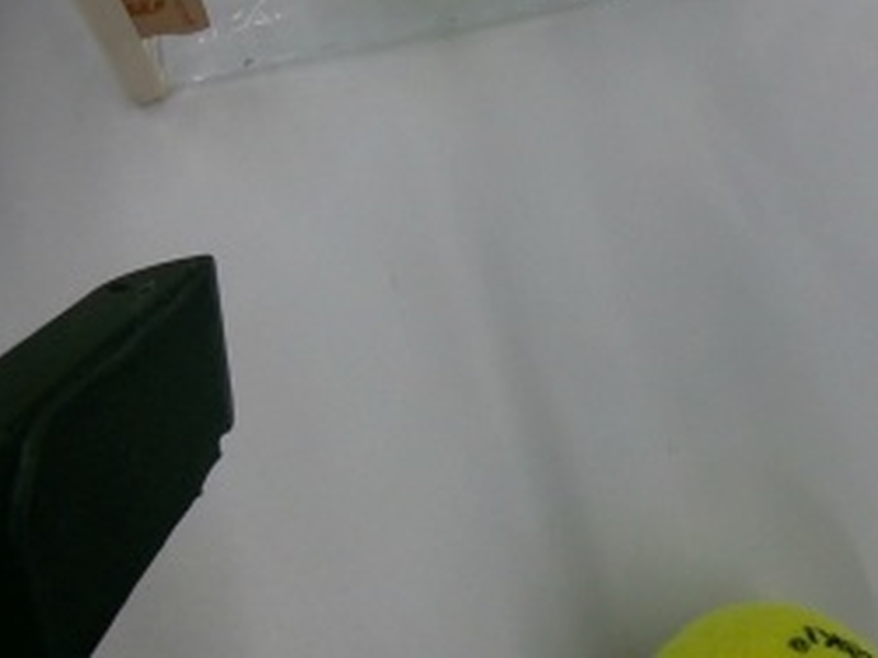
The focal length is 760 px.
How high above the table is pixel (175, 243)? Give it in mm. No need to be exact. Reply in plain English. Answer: Pixel (175, 243) is 0 mm above the table.
